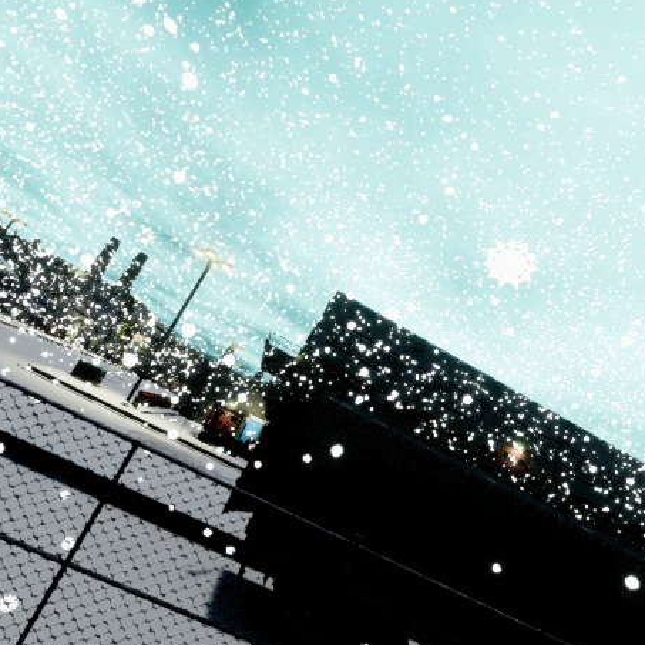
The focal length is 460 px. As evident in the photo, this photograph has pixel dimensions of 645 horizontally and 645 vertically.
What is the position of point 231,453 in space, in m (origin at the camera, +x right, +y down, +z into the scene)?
(-5.36, 8.06, 27.09)

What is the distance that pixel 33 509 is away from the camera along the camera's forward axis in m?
7.95

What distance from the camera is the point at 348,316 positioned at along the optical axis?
126ft

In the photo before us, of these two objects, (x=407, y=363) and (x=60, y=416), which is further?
(x=407, y=363)

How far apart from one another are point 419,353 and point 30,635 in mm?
35855

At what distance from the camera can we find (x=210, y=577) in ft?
27.6

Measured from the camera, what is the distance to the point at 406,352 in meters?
38.4

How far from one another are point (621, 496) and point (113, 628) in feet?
153

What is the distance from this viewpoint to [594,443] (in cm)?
3910

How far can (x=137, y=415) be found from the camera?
24554 millimetres

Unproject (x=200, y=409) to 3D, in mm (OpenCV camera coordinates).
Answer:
(-11206, 8446, 42755)

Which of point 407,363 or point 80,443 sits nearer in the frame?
point 80,443

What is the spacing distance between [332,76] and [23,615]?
29.5 ft

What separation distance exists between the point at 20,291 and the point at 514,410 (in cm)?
7195

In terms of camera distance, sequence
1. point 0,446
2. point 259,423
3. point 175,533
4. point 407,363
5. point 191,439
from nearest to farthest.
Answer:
1. point 0,446
2. point 175,533
3. point 191,439
4. point 407,363
5. point 259,423

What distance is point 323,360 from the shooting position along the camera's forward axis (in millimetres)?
37235

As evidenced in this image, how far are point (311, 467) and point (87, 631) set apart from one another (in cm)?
352

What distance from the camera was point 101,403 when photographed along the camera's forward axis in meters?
23.6

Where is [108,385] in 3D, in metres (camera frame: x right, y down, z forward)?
(-15.52, 4.94, 34.54)

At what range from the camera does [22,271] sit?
243 feet

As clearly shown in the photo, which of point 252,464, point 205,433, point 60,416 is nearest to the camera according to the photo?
point 252,464

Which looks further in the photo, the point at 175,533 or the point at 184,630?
the point at 175,533

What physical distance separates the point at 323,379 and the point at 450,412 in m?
11.4
